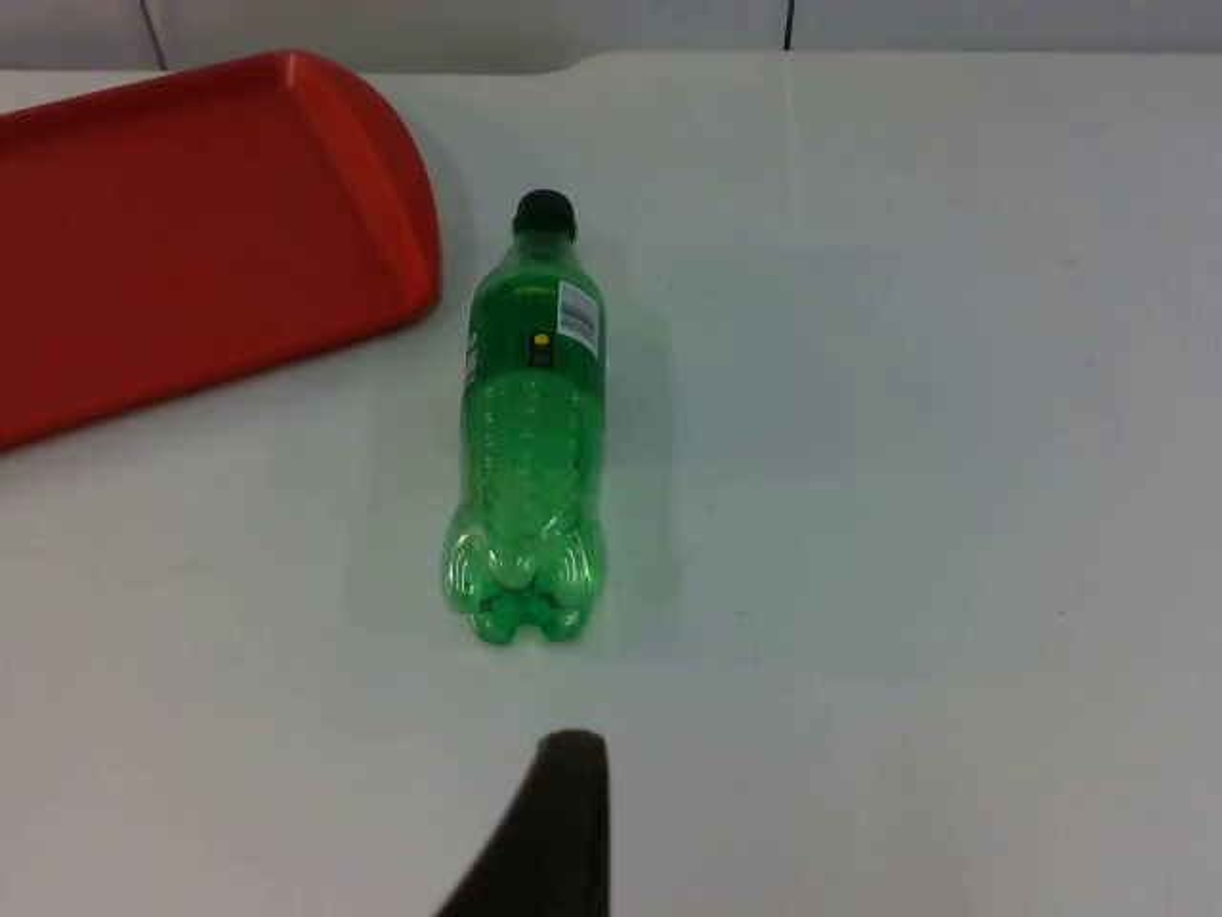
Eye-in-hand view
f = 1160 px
**Question:** Width across the bottle at (524, 543), please. Give it in centimetres. Answer in a sentence.
**Answer:** In reality, the bottle at (524, 543) is 5.7 cm wide.

**Question:** Estimate the camera's range to the bottle at (524, 543). Give it in centimetres. Answer in a sentence.
**Answer:** In camera coordinates, the bottle at (524, 543) has a depth of 42.6 cm.

**Question:** I want to know how far the red tray at (222, 220) is from the bottle at (524, 543). Give it in centimetres. Reply in plain English.
**Answer:** Straight-line distance, the red tray at (222, 220) to the bottle at (524, 543): 30.9 cm.

